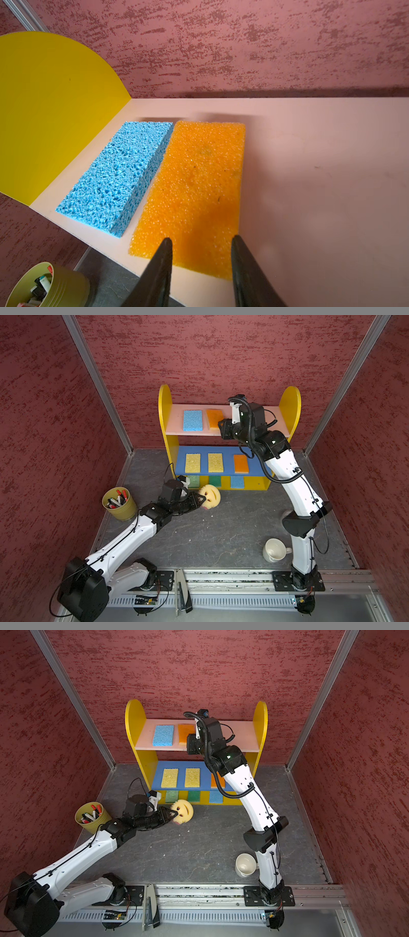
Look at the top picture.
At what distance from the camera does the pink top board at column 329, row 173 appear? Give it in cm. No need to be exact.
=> Roughly 13 cm
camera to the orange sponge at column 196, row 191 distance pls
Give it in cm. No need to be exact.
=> Roughly 13 cm
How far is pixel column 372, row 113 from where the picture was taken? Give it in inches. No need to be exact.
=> Roughly 6 in
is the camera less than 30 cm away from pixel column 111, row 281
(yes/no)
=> No
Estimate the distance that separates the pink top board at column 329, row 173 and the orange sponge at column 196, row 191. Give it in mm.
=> Roughly 102 mm
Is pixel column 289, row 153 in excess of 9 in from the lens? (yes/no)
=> No
